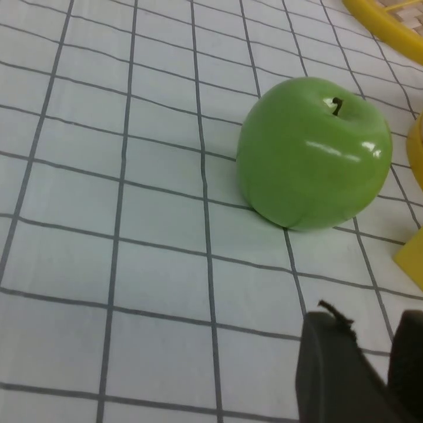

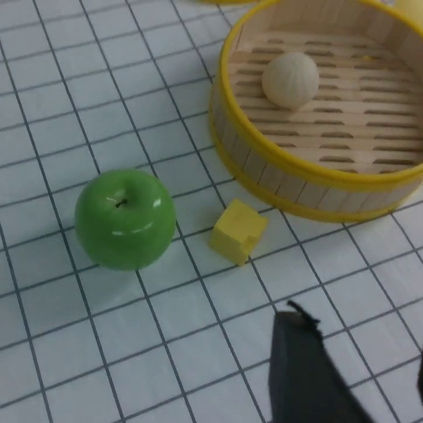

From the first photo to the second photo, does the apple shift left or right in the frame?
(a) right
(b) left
b
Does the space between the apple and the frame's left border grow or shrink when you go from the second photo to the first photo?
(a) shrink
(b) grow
b
